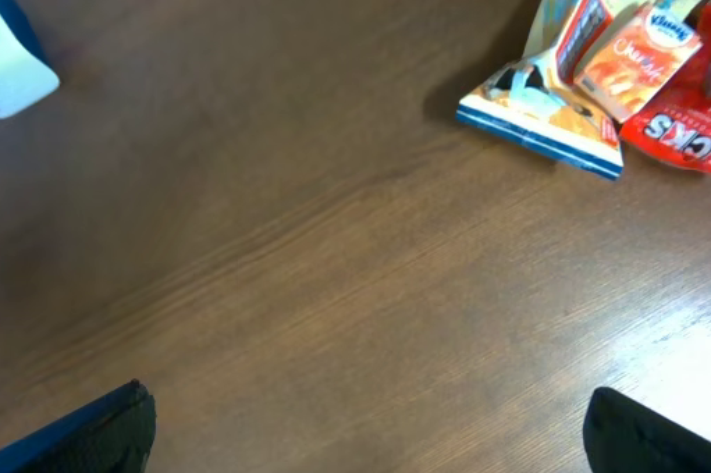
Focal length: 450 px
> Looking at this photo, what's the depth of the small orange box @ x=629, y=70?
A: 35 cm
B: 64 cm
A
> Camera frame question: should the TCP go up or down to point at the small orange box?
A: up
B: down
A
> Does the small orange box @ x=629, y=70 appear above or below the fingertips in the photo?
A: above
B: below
A
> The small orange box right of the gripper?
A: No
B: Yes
B
